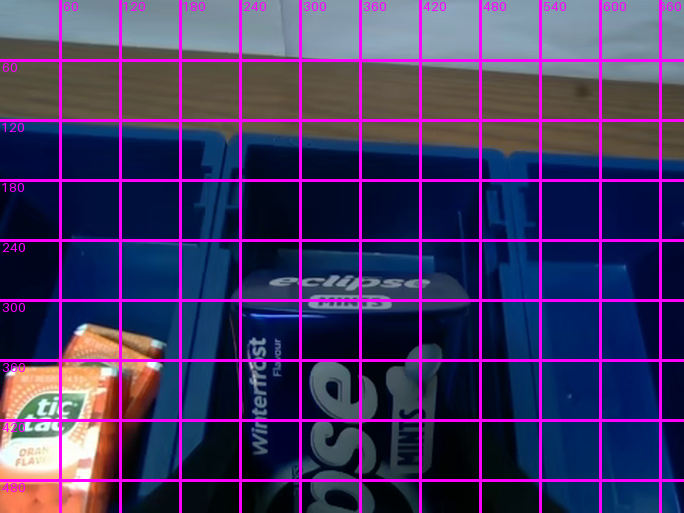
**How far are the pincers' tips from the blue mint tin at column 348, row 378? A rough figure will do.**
About 0.03 m

